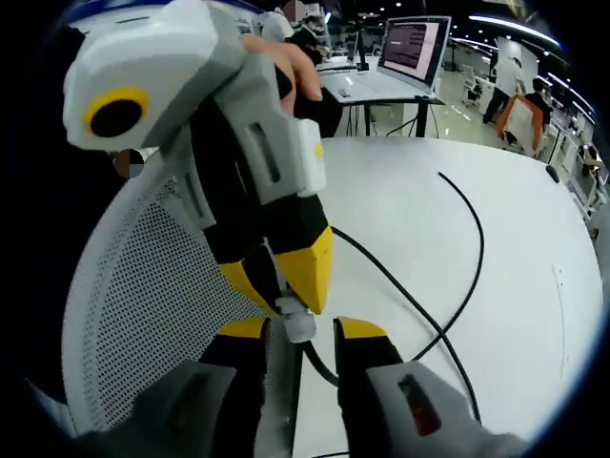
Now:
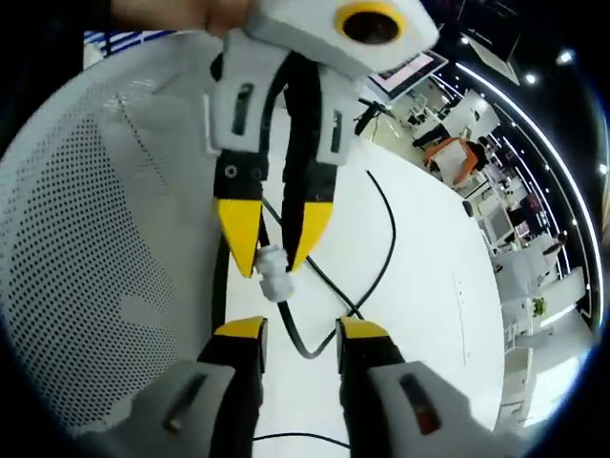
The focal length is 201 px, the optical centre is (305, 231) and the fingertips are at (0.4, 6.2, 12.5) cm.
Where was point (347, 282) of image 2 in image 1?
[435, 304]
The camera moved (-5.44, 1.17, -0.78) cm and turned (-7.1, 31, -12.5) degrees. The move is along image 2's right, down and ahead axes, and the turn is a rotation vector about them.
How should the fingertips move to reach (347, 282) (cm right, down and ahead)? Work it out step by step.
In image 1: (435, 304)
Lens distortion: too large to triangulate
Depth ≈ 29.8 cm
Right of the camera ≈ 6.5 cm
Down from the camera ≈ 8.0 cm
Offset = (right, down, depth) - fingertips = (6.5, 8.0, 29.8) - (0.4, 6.2, 12.5) = (6.1, 1.8, 17.3) cm
Between the fingers? no
